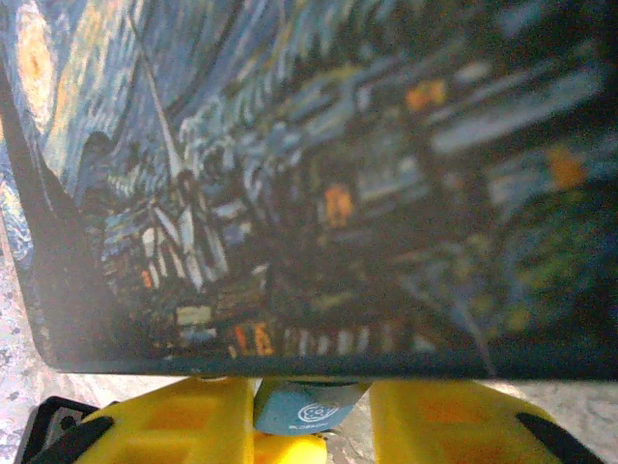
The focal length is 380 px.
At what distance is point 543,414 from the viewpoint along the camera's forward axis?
2.52 inches

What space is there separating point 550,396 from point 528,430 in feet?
0.13

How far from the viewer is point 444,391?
72 millimetres

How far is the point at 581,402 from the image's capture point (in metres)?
0.09

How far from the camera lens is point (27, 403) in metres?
0.53

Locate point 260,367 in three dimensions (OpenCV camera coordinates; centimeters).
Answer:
(-0.8, 2.2, 6.1)

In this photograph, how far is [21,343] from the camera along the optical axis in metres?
0.54

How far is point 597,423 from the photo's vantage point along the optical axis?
84 mm

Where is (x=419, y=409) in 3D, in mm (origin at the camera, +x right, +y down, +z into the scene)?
(19, 32, 67)

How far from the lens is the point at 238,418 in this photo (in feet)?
0.21

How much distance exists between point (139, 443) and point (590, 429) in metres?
0.10

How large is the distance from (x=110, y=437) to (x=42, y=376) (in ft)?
1.64

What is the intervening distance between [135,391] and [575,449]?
0.902 ft

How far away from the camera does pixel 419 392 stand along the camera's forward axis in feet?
0.23

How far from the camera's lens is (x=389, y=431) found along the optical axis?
2.50 inches

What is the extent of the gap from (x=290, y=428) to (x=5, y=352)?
0.62m

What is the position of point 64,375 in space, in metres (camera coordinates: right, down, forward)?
(-0.252, 0.147, 0.380)
